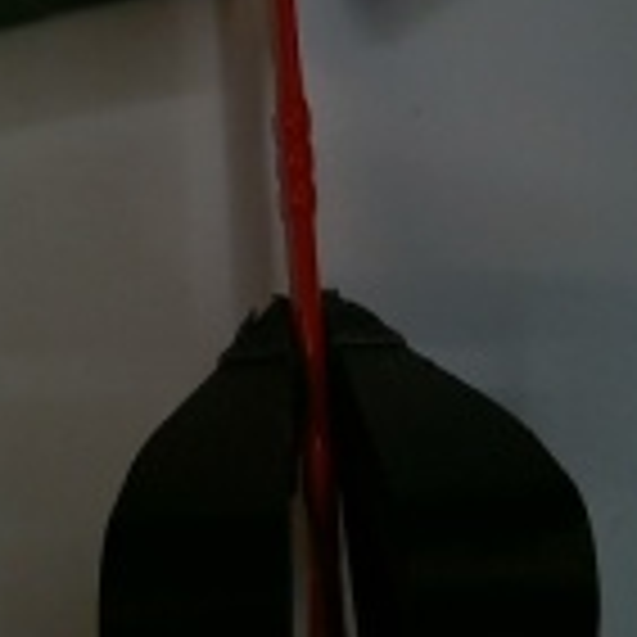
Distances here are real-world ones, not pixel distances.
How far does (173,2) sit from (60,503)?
0.091 metres

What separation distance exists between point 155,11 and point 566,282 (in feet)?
0.338

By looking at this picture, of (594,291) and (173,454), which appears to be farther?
(594,291)

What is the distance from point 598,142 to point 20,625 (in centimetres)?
15.6

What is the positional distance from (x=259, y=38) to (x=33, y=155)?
0.056m

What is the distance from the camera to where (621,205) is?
159mm

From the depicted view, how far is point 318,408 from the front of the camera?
0.373 feet

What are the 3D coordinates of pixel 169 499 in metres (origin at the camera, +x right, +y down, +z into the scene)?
(-0.017, 0.015, 0.078)

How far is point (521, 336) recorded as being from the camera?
16.1 centimetres

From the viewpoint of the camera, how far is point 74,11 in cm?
15.5

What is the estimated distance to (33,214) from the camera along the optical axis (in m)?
0.159

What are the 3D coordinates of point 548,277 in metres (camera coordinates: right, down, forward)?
(0.051, -0.007, 0.160)

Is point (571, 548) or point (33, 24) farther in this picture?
point (33, 24)

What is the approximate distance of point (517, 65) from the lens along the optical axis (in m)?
0.157

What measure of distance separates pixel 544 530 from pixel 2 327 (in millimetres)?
130

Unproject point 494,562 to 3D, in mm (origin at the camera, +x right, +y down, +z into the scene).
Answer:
(18, 18, 75)

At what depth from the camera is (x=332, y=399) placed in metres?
0.113

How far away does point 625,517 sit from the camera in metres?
0.164

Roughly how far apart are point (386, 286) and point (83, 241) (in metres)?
0.070

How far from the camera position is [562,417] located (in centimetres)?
16.3

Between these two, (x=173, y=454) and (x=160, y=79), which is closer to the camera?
(x=173, y=454)
